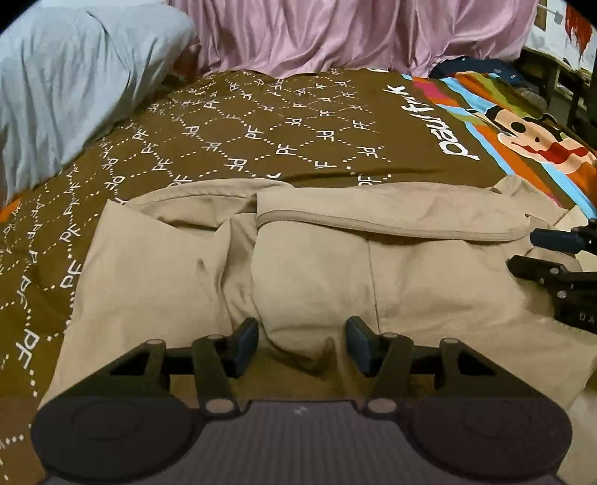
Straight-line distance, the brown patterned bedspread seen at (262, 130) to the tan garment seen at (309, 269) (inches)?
Looks like 12.4 inches.
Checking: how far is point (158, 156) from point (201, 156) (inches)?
Looks like 2.8 inches.
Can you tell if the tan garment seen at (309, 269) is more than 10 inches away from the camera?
No.
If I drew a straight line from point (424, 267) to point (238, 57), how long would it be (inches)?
Looks like 40.4 inches.
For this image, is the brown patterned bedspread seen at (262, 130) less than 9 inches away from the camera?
No.
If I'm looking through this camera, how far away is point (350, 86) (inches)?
Maybe 22.4 inches.
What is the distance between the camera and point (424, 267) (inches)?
Its depth is about 5.7 inches.
